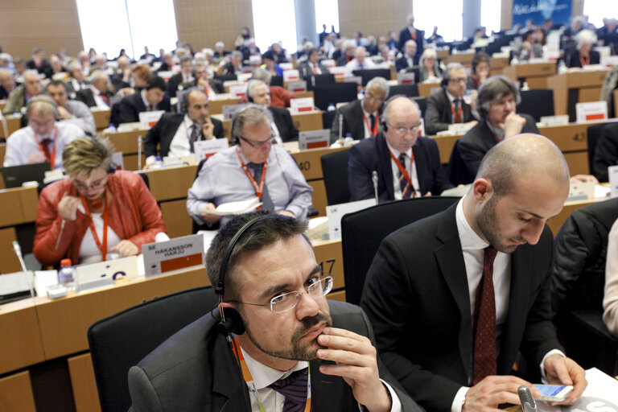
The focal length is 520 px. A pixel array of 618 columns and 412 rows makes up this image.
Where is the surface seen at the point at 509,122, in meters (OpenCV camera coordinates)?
(1.38, -0.57, 3.55)

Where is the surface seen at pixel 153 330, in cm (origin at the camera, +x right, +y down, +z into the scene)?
(-41, 32, 135)

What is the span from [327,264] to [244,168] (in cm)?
104

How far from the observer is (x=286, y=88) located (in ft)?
31.4

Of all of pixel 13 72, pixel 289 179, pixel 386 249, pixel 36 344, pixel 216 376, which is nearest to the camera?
pixel 216 376

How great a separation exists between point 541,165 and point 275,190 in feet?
6.93

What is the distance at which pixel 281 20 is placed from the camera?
1772cm

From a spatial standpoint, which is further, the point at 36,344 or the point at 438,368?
the point at 36,344

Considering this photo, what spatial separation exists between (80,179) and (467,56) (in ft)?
38.4

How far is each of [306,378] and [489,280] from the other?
0.68m

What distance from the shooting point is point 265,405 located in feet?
3.86

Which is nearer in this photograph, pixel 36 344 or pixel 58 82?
pixel 36 344

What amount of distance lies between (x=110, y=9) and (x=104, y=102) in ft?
29.4

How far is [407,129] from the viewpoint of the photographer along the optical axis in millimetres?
3193

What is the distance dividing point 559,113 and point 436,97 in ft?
11.4

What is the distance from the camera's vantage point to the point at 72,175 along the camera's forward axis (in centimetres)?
249

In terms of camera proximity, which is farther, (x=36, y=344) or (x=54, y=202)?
(x=54, y=202)

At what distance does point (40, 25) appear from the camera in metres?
15.3

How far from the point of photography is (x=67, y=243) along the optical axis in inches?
103

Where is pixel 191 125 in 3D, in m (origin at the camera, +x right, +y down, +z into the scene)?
(-1.13, -0.77, 4.99)

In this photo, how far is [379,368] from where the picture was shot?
4.24ft

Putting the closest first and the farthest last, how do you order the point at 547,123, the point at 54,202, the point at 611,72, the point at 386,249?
1. the point at 386,249
2. the point at 54,202
3. the point at 547,123
4. the point at 611,72

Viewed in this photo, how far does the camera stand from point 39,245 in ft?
8.67
